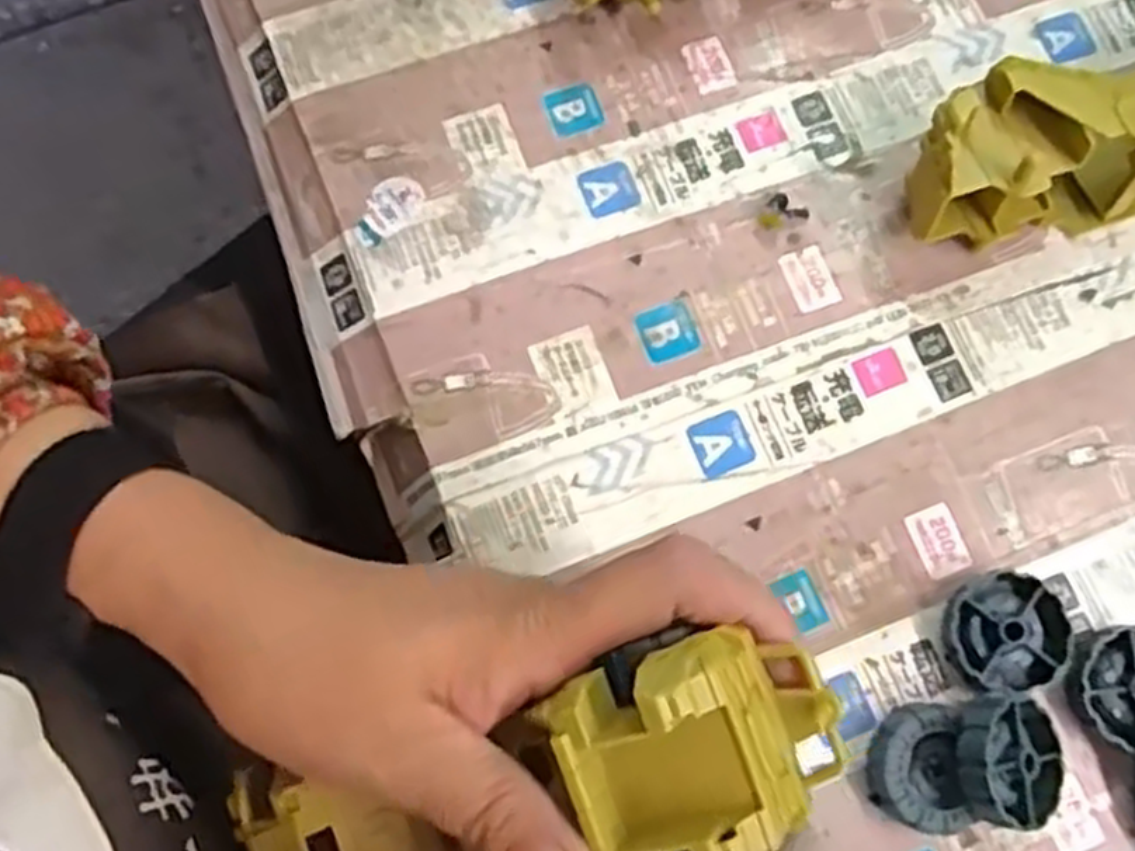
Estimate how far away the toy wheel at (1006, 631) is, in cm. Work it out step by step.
Opposite edges: (939, 631), (1073, 631)
Physical span ≈ 4.4 cm
Span in pixels = 1073 - 939 = 134 px
Focal length ≈ 1040 px
Distance from the camera = focal length · physical span / span in pixels = 1040 · 4.4 / 134 = 34.1 cm
